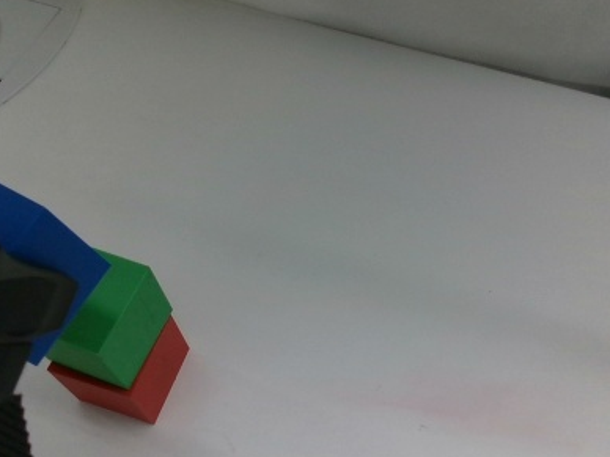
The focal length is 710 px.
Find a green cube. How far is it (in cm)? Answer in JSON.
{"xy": [104, 346], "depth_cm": 33.2}
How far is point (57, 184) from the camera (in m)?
0.51
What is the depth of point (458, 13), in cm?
52.6
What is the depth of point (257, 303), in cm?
45.3
